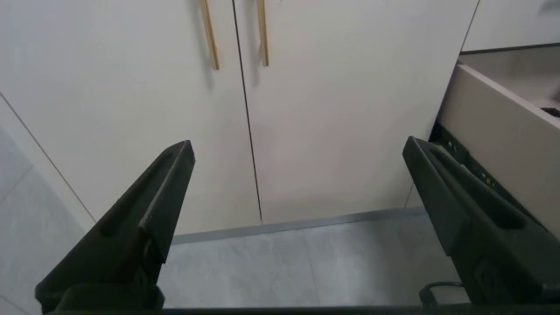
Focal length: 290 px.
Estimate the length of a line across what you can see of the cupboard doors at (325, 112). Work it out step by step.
True size ≈ 38.3 cm
Opposite edges: (248, 112), (437, 112)
Size in pixels = 437 - 248 = 189 px
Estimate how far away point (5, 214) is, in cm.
48.8
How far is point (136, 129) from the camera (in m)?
0.505
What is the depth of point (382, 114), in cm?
56.3
